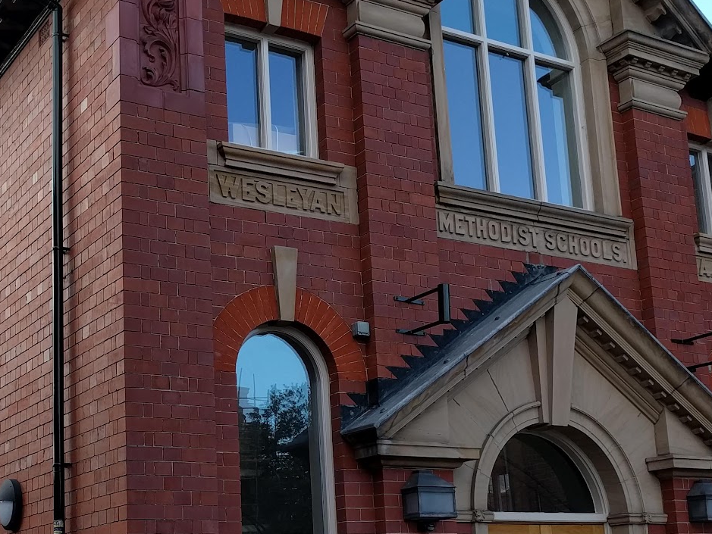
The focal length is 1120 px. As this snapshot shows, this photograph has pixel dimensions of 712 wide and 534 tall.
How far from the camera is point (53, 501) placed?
8080 millimetres

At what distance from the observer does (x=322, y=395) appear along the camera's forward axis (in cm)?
859

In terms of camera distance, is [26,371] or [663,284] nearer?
[26,371]

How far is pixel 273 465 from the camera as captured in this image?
327 inches

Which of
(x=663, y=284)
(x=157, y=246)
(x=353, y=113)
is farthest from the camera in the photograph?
(x=663, y=284)

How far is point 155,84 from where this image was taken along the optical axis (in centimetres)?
825

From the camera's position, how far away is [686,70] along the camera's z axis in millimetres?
11901

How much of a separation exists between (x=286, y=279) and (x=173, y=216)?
1.03m

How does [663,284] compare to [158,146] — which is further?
[663,284]

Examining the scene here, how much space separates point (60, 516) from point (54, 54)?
372 centimetres

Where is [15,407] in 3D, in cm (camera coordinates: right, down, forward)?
(-290, 119, 930)

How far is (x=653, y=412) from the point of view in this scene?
10121 mm

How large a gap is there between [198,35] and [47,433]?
3293mm

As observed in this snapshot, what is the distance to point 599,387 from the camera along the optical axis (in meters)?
9.83

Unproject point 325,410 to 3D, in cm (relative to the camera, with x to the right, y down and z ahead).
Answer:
(-23, 110, 854)

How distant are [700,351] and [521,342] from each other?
2767mm

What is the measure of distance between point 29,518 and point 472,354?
3.79 m

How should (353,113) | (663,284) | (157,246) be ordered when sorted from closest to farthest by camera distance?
(157,246) < (353,113) < (663,284)

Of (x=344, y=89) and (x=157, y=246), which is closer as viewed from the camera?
(x=157, y=246)

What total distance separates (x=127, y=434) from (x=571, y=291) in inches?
163

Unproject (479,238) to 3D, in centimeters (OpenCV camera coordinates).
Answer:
(106, -23, 989)

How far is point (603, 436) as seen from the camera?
9787 millimetres

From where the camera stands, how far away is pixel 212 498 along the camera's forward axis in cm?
754
